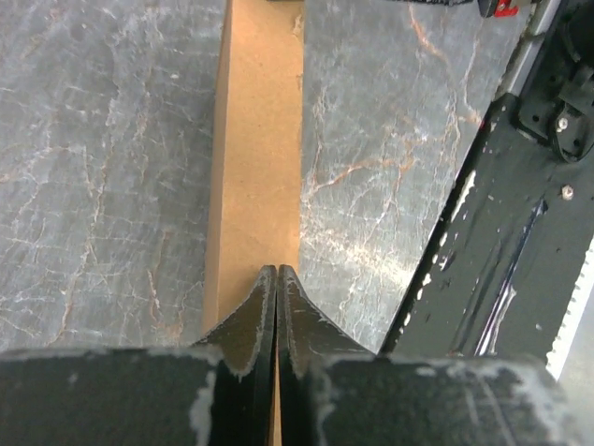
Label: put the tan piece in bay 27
Which has the larger distance to the camera, the box @ (257, 139) or pixel (526, 235)?
Pixel (526, 235).
How far does pixel (269, 343) lie from the point of view of this shot? No need to be exact.
8 centimetres.
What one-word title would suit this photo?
Gripper
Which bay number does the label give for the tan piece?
Bay 27
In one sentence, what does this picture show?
A long tan cardboard-like piece lies on a grey veined surface, with dark gripper fingers at the bottom and black equipment on the right.
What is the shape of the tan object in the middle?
Long and rectangular
From this vantage point, how far off is pixel (333, 48)? No need to be exact.
32 centimetres.
